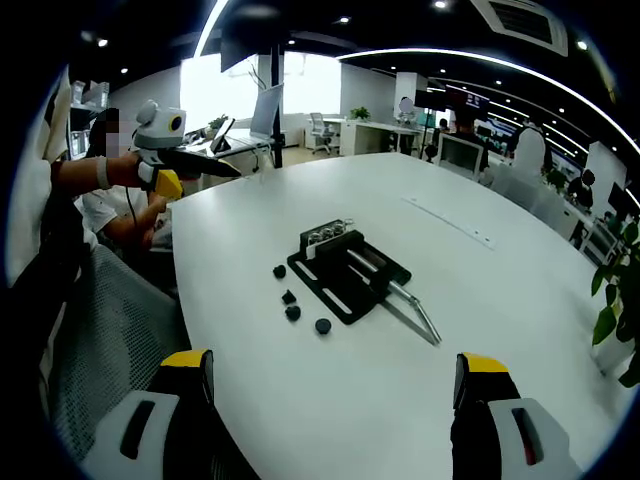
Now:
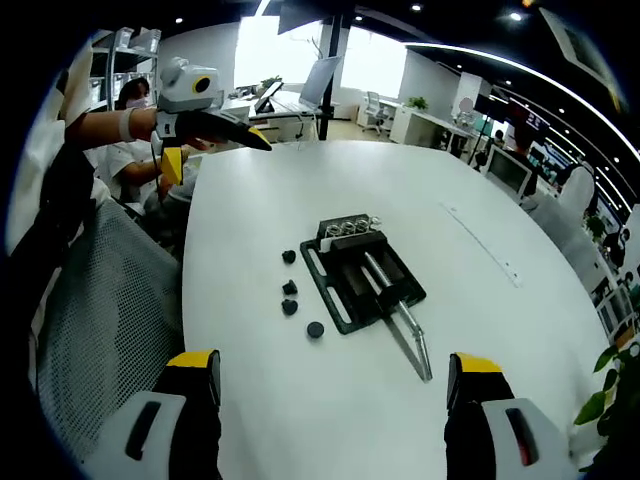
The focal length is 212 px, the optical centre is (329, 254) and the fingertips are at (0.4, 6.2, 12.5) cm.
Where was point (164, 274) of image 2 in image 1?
[164, 312]
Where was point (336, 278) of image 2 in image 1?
[327, 280]
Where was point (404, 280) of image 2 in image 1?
[387, 266]
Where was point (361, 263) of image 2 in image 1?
[346, 262]
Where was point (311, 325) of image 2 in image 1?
[318, 322]
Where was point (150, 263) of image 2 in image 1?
[148, 303]
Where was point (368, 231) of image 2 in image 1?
[345, 232]
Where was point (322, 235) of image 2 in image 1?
[305, 244]
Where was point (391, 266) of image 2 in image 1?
[373, 257]
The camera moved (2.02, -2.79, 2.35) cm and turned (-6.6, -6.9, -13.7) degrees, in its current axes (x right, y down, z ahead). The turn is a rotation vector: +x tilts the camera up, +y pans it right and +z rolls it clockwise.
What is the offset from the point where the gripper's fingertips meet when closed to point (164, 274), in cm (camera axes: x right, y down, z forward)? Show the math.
Match in image 1: (164, 312)
Lens distortion: too large to triangulate
Estimated depth ≈ 23.6 cm
Right of the camera ≈ -23.7 cm
Down from the camera ≈ 2.8 cm
Offset = (right, down, depth) - fingertips = (-23.7, 2.8, 23.6) - (0.4, 6.2, 12.5) = (-24.1, -3.4, 11.1) cm
Would the fingertips close on that exact spot? no
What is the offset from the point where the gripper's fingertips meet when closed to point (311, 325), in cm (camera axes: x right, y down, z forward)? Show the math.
Match in image 1: (318, 322)
Lens distortion: small
With the camera's turn undone = (318, 322) rotated by (6.6, 6.9, 13.7) degrees = (331, 295)
Shift in y = 295 - 325 = -30 px
Pixels from centre = 295 - 254 = 41 px
Depth = (focal length · move down - pixels from centre · move ahead) / shift = (212 · (-2.79) - 41 · 2.35) / (-30) = (-591.48 - 96.35) / (-30) = -687.83 / (-30) = 22.9 cm
Right of the camera ≈ -2.0 cm
Down from the camera ≈ 8.0 cm
Offset = (right, down, depth) - fingertips = (-2.0, 8.0, 22.9) - (0.4, 6.2, 12.5) = (-2.4, 1.8, 10.4) cm
Would the fingertips close on that exact spot? no
